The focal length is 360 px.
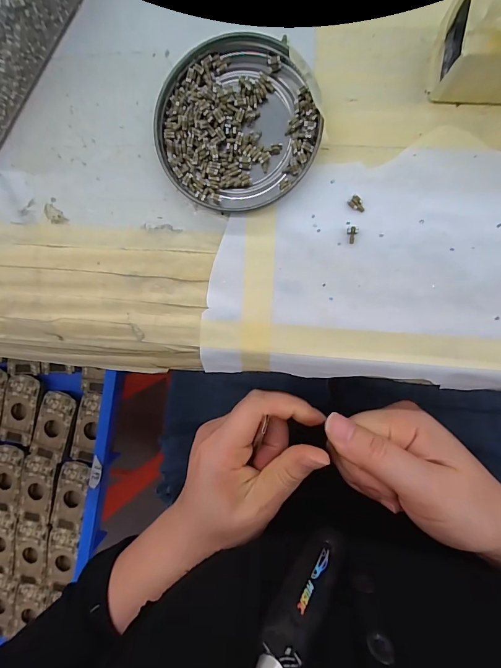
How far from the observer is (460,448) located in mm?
192

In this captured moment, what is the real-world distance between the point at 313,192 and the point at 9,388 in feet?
1.730

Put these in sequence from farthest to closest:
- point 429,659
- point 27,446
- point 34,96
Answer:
point 27,446
point 34,96
point 429,659

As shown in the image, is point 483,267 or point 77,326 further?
point 77,326

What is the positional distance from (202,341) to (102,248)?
0.073m

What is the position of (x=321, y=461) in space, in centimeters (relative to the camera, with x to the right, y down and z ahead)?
(3.7, 6.7, 18.7)

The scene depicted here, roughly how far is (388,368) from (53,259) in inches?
7.22

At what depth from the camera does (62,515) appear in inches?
20.22

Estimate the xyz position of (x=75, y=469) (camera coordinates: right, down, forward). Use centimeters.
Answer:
(-25.1, 19.4, 51.1)

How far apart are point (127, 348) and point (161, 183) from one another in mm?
89

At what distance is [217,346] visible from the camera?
0.615 ft

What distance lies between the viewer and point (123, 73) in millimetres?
184

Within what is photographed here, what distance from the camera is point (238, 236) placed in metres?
0.182

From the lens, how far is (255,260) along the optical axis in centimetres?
18.1

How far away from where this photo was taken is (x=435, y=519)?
172 mm

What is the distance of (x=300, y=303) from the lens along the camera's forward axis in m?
0.180

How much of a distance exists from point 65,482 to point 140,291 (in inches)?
17.87

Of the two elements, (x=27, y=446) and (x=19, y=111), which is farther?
(x=27, y=446)

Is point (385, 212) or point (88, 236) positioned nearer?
point (385, 212)

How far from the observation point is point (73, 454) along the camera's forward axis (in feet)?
1.653

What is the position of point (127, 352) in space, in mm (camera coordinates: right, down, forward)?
(-67, 10, 194)

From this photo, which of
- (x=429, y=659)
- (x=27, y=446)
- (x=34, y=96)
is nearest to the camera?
(x=429, y=659)

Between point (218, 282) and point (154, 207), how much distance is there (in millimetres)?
53
